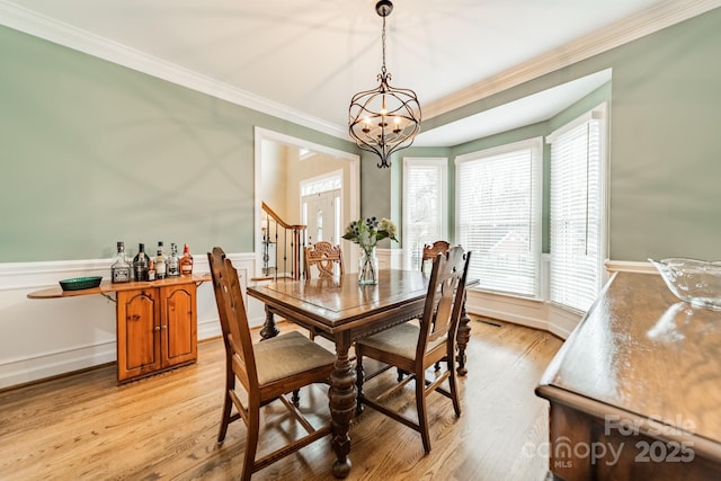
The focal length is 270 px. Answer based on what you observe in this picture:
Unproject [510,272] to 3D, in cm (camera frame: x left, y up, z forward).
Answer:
(-201, -42, 366)

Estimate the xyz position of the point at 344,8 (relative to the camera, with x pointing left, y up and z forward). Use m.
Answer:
(0.12, 1.71, 2.02)

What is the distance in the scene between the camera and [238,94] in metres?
3.14

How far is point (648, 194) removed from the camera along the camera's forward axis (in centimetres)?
212

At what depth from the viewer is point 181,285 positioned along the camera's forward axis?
238cm

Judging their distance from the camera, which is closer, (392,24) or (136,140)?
(392,24)

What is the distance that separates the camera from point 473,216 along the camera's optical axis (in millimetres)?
3982

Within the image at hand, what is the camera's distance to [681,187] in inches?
78.2

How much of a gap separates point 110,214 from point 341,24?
2.58m

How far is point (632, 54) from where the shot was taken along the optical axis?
220cm

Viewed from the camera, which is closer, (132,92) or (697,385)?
(697,385)

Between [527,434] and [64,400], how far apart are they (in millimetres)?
3079

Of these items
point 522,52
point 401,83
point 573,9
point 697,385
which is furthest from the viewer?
point 401,83

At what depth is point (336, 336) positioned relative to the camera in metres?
1.36

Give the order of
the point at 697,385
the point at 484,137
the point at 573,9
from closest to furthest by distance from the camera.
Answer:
the point at 697,385 < the point at 573,9 < the point at 484,137

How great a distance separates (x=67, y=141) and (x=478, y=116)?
3989mm

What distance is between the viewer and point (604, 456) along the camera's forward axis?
408 mm

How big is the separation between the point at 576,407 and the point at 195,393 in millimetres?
2398

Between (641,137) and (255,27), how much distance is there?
3193 mm

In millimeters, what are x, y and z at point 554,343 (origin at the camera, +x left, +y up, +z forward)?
(-2073, -1094, 2926)

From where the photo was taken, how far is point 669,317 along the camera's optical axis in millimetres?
847

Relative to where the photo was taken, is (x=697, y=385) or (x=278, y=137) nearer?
(x=697, y=385)

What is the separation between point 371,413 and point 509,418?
0.88 metres
